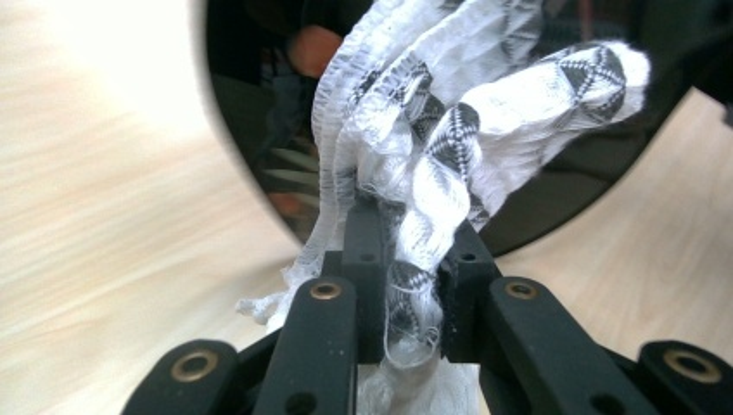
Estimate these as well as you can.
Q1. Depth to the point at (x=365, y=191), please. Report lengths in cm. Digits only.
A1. 9.5

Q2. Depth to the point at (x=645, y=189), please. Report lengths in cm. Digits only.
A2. 29.6

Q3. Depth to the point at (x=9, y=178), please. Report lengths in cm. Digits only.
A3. 19.3

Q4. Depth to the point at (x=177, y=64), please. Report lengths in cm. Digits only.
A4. 26.6

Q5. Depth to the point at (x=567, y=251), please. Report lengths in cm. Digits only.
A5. 24.3

